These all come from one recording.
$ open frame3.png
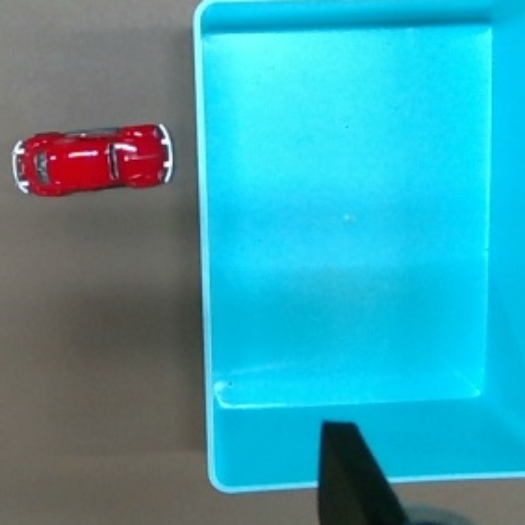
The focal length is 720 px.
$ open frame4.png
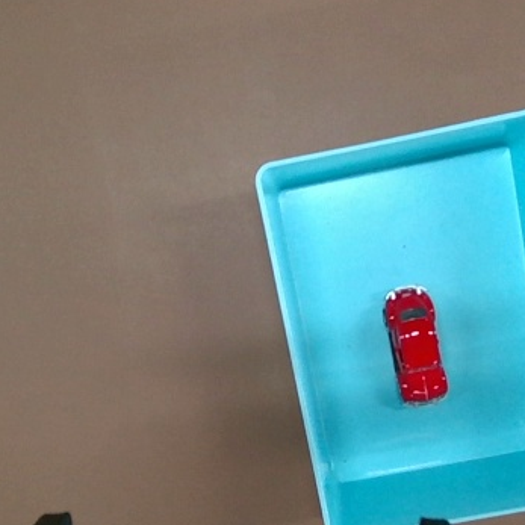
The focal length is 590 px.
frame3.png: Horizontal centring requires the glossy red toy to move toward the right.
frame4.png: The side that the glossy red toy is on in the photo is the right.
